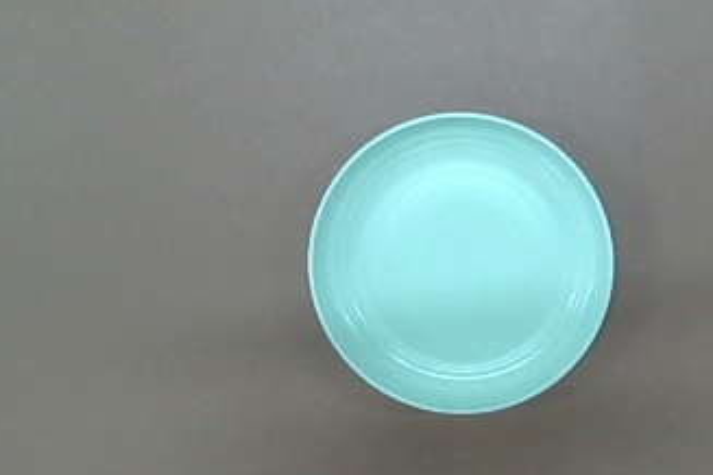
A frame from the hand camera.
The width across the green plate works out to 20 centimeters.
